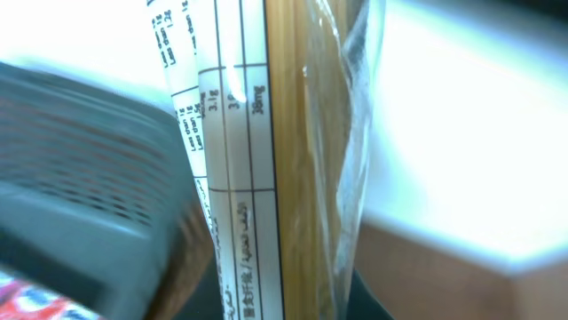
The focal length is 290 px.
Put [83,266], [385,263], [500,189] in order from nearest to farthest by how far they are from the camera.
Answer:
[83,266], [500,189], [385,263]

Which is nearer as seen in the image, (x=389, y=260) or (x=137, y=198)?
(x=137, y=198)

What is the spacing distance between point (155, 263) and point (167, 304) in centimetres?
6.2

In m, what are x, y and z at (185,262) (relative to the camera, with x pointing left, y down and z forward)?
(0.154, 0.168, 0.464)

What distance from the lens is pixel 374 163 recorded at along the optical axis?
470 mm

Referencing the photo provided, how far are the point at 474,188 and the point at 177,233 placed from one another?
0.494 m

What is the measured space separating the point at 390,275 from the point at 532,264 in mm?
275

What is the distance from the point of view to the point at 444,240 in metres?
0.569

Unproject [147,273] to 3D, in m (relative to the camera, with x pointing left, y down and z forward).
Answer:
(0.201, 0.173, 0.431)

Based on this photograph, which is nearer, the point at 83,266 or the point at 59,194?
the point at 83,266

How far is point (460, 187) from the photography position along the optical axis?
0.464 metres

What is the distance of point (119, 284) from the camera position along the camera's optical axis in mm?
414

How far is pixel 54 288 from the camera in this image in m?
0.391

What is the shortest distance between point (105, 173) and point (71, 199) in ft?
0.207

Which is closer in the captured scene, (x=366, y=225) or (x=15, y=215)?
(x=15, y=215)

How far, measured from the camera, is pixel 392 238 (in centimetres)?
57.8

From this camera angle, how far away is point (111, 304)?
1.304 feet

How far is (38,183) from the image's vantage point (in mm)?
468

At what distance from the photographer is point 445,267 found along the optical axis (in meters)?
0.567

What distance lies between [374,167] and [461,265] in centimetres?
30.8

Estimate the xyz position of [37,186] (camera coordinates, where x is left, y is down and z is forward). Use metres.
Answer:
(0.398, 0.045, 0.466)

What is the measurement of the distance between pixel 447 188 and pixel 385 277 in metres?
0.197

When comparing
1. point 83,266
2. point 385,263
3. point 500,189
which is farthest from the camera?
point 385,263
